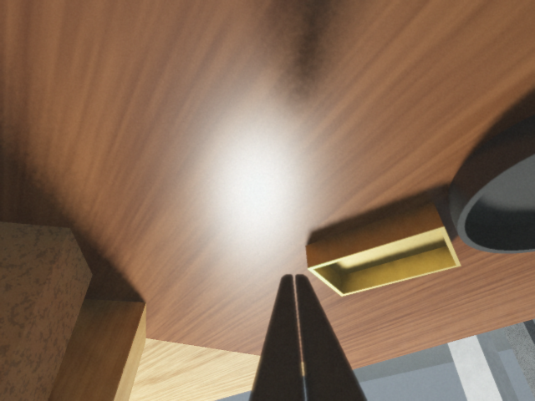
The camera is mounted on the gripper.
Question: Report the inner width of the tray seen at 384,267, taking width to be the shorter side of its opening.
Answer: 0.041 metres.

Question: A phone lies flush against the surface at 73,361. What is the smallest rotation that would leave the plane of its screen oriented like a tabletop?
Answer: 65°.

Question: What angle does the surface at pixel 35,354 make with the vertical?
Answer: 0°.

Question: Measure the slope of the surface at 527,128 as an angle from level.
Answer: 80°.

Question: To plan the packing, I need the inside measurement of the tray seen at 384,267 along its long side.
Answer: 0.064 metres.

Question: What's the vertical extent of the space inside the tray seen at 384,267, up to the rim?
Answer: 0.012 metres.

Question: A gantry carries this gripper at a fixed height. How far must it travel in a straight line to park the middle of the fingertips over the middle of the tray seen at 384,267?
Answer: 0.069 metres.

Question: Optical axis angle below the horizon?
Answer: 39°.

